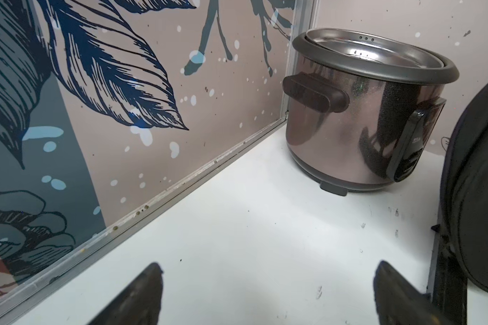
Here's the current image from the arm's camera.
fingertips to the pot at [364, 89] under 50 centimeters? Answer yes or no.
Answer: Yes.
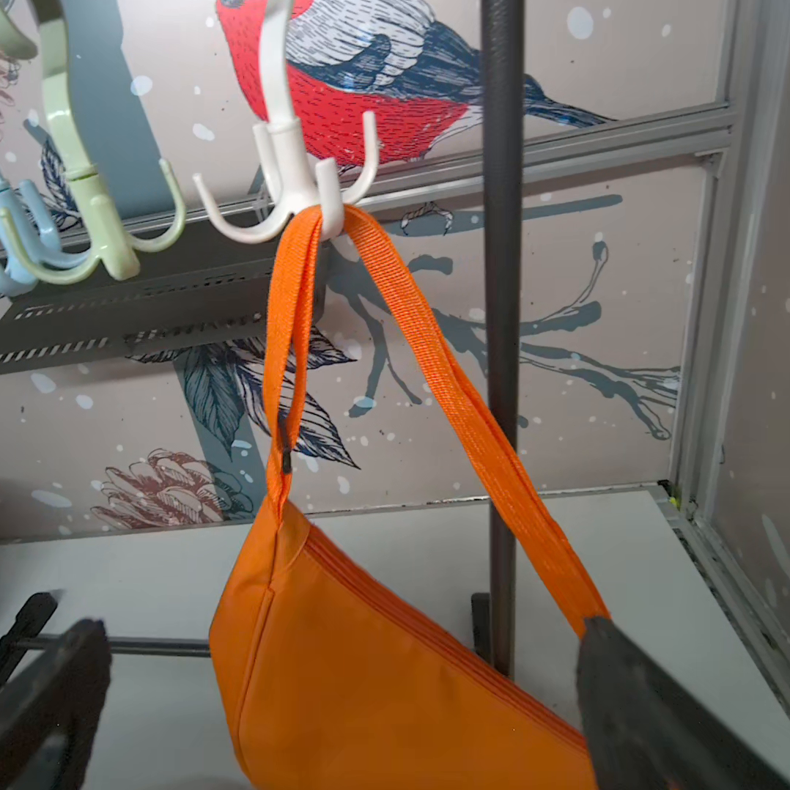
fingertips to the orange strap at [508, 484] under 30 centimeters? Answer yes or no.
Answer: Yes.
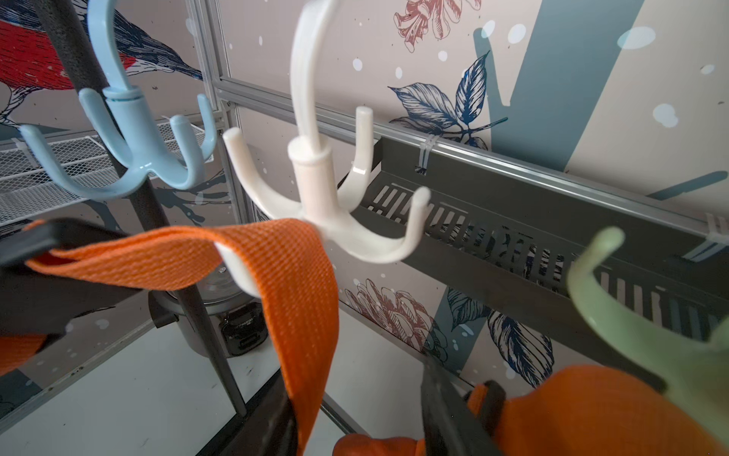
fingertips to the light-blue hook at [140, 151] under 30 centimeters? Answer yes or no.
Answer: Yes.
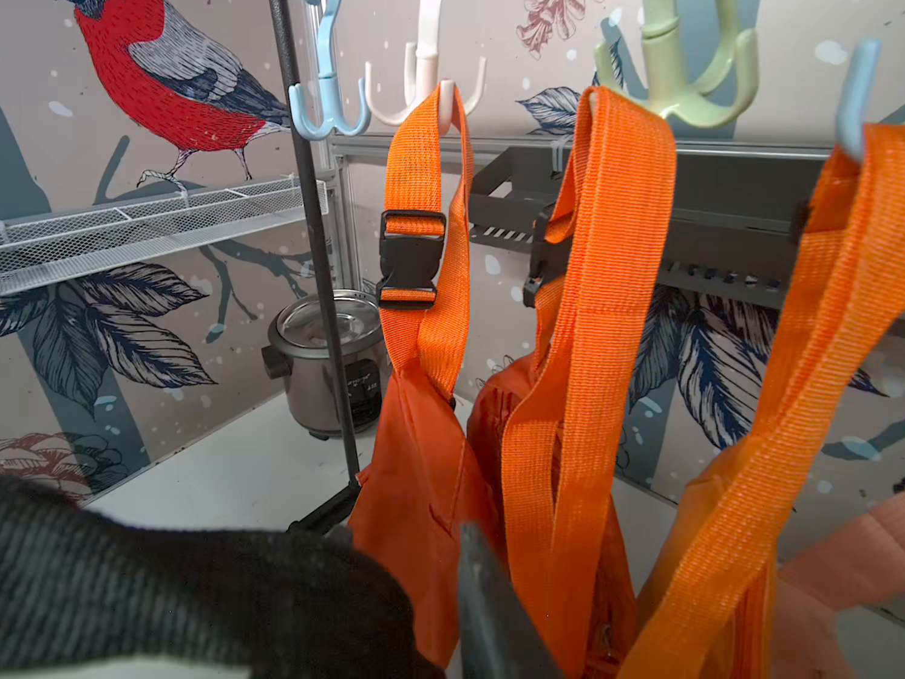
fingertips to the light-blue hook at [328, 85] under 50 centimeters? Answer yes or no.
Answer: Yes.
